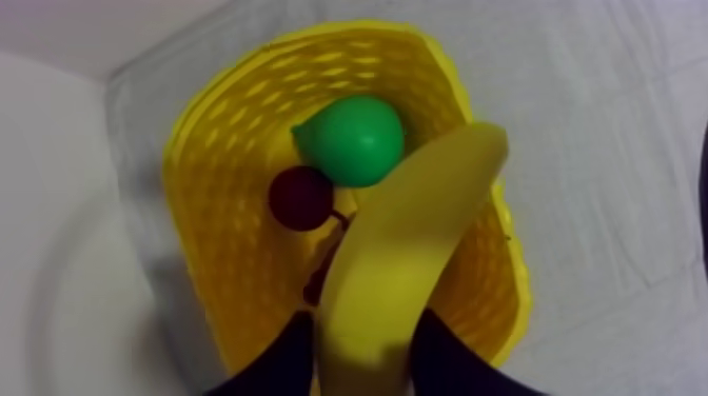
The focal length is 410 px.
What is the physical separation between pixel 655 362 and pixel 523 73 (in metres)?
0.303

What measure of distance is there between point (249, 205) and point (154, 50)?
222mm

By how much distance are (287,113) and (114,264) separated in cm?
22.6

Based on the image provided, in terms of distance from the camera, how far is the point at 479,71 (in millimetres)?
315

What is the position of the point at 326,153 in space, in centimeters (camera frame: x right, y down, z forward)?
(-1.9, -3.4, 28.4)

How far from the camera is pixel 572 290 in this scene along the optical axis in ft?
1.008

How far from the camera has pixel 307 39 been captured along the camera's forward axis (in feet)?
0.789

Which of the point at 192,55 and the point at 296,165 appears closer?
the point at 296,165

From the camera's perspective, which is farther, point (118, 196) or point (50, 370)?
point (118, 196)

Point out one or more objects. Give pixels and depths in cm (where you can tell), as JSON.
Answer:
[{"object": "green toy pear", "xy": [353, 140], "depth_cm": 27.5}, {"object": "long yellow toy banana", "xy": [406, 263]}, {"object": "small dark-red fruit", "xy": [299, 196], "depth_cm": 30.0}]

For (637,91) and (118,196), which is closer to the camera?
(637,91)

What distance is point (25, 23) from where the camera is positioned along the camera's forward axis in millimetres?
249

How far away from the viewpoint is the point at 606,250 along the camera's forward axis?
29.9 cm

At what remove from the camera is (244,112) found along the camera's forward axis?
10.85 inches

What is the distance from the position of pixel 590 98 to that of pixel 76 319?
474 mm

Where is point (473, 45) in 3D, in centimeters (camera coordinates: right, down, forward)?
(10.1, -13.1, 31.4)

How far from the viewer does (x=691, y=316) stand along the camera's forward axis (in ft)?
0.913

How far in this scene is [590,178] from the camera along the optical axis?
11.78 inches
